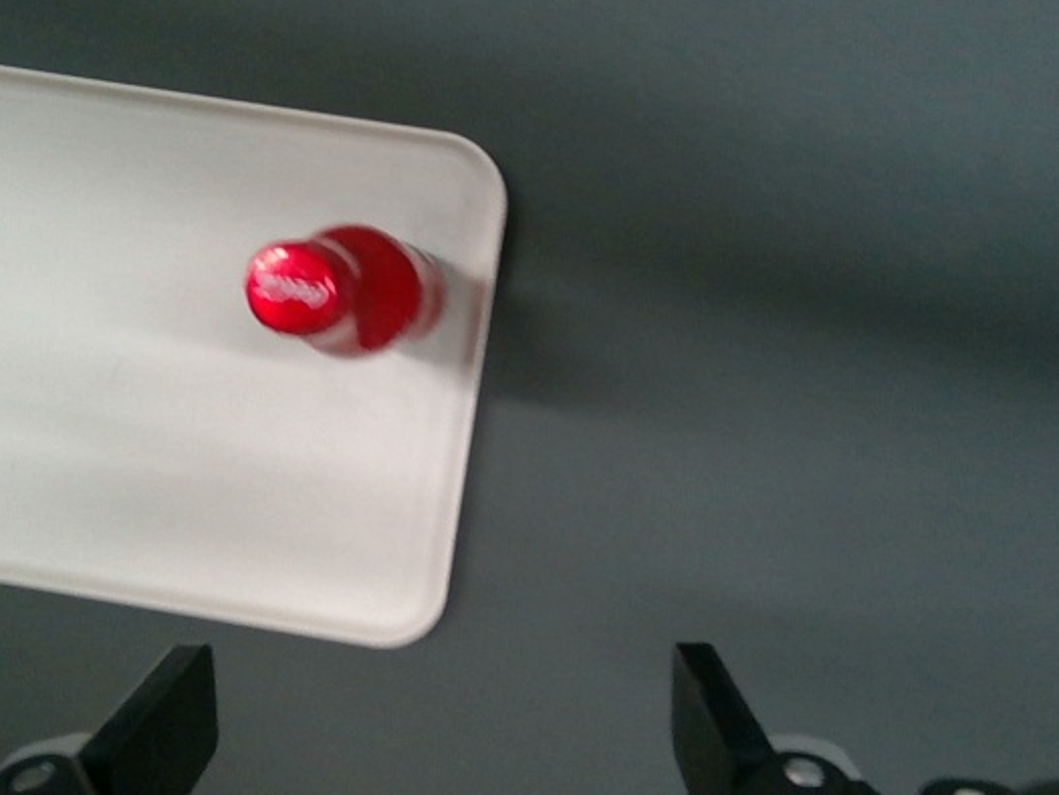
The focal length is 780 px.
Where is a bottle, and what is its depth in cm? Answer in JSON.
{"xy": [356, 291], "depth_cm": 23.3}
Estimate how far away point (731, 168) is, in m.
0.390
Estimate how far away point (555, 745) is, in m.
0.426
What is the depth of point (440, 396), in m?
0.404
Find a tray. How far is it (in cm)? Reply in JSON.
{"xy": [67, 412], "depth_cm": 41.3}
